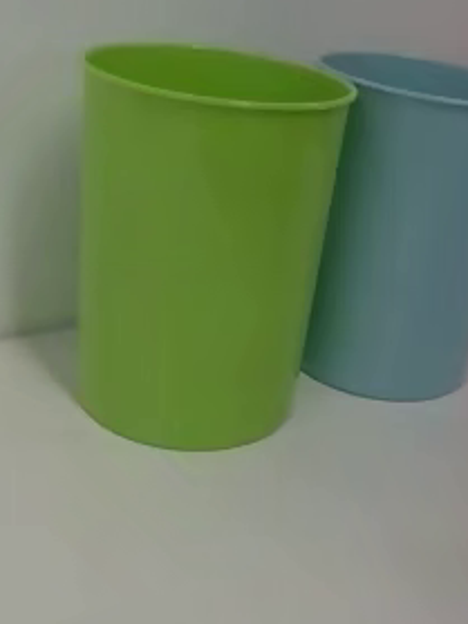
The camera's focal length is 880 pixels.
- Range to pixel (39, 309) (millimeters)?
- 641 millimeters
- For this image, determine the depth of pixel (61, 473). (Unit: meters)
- 0.500 meters
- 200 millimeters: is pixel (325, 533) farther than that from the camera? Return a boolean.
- true
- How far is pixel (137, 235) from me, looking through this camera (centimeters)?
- 47.8 centimeters
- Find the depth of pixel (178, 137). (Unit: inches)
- 17.5 inches
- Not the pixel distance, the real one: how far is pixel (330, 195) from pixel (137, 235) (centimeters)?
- 11.2 centimeters
